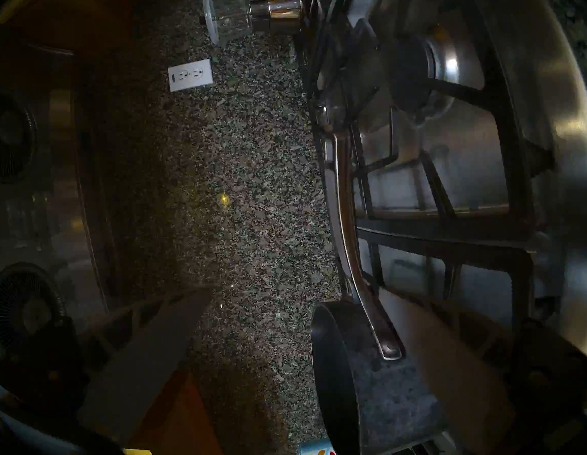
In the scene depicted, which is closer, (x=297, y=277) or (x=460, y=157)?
(x=460, y=157)

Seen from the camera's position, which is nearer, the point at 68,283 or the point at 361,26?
the point at 361,26

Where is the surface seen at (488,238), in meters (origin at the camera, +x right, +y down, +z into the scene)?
(0.116, 0.007, 0.134)

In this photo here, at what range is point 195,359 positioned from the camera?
0.63 m

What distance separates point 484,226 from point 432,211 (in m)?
0.06

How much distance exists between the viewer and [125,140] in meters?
0.58

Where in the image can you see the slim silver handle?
(347, 241)

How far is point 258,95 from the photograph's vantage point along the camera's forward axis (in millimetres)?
603

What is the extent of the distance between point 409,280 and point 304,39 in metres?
0.50

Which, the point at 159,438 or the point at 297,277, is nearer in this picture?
the point at 159,438

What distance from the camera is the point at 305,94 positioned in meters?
0.61

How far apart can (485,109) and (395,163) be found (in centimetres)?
11.9

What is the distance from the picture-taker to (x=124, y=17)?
1.686 ft

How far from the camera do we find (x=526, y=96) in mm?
96

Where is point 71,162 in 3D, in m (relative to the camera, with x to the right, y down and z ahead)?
(-0.546, -0.158, 0.523)

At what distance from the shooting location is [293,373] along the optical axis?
65.6 cm

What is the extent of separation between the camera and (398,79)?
208 mm

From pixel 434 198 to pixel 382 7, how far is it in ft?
0.62
